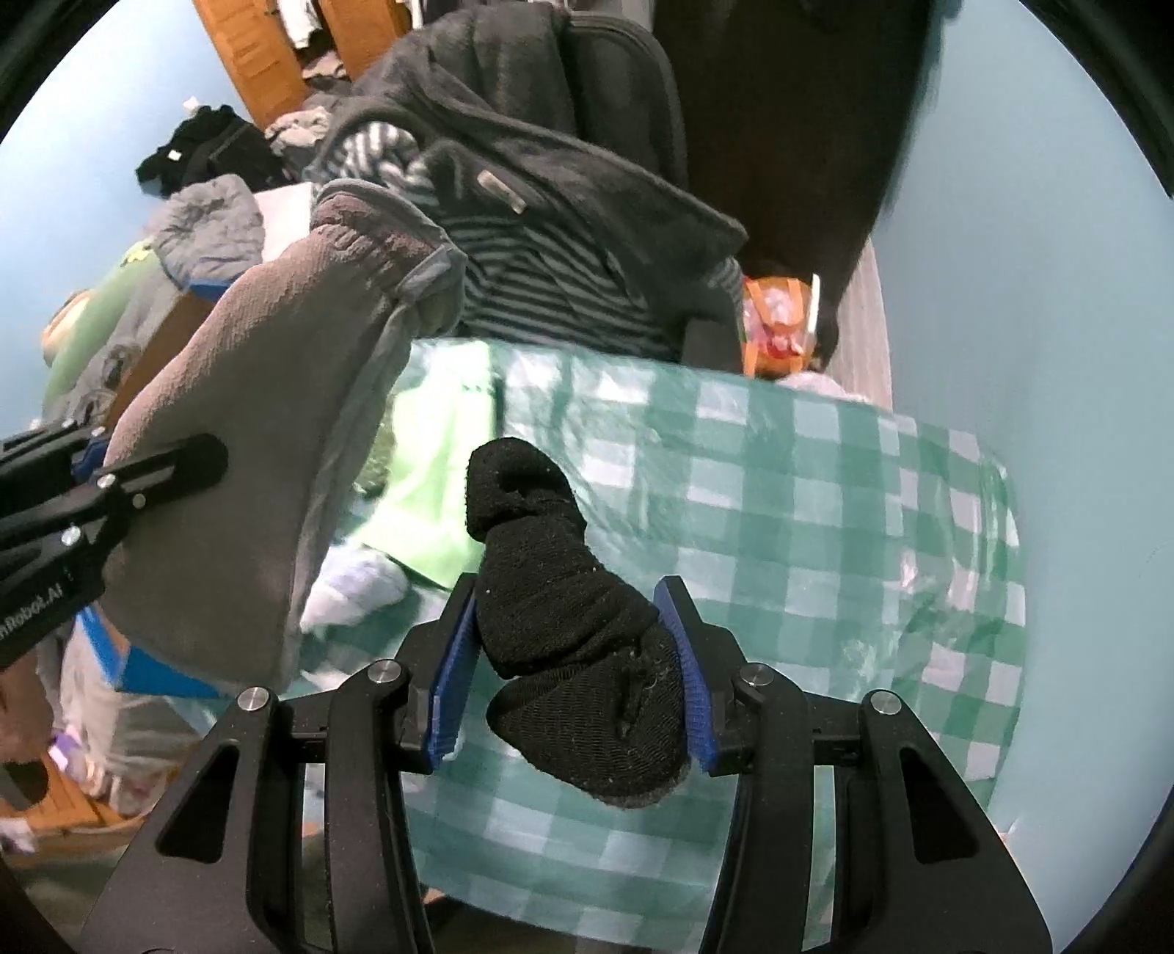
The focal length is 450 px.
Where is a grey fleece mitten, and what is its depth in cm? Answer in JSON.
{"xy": [295, 362], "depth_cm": 13.7}
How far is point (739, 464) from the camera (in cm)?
27.7
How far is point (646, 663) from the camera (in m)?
0.09
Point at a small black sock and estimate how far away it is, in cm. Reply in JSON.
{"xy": [593, 704], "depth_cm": 8.3}
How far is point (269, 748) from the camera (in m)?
0.05
